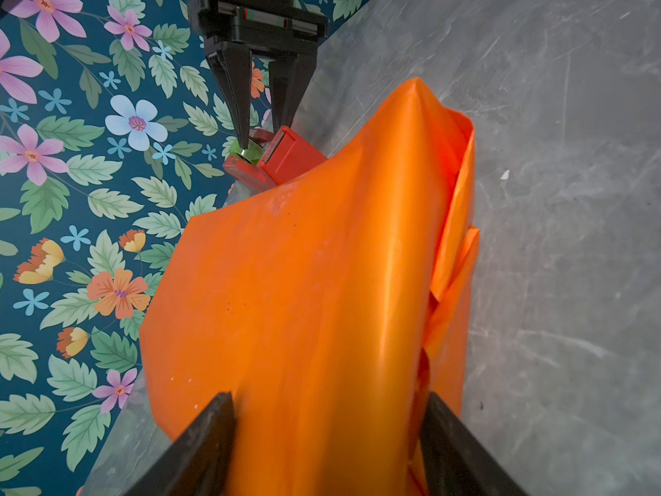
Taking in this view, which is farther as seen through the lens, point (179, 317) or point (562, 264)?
point (179, 317)

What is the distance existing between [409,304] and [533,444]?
7.7 centimetres

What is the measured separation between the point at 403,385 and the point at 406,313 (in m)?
0.017

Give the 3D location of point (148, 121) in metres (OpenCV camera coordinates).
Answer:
(-0.328, -0.214, 0.502)

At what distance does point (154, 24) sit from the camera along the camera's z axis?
1.729 ft

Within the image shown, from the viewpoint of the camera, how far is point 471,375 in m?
0.123

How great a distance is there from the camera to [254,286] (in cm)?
13.0

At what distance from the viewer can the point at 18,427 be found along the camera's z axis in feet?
1.177

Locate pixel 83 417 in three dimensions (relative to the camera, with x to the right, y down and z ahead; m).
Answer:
(-0.362, 0.233, 0.400)

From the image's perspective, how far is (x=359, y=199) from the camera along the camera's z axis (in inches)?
3.88

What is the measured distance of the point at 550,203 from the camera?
0.135 m

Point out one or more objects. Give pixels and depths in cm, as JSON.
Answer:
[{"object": "paper", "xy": [313, 280], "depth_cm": 10.2}]

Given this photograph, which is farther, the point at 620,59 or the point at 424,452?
the point at 620,59

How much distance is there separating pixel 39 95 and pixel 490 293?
2.044 ft

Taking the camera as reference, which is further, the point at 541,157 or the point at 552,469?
the point at 541,157

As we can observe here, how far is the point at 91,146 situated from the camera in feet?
1.454

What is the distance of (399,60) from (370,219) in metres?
0.309

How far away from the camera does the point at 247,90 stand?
0.253m
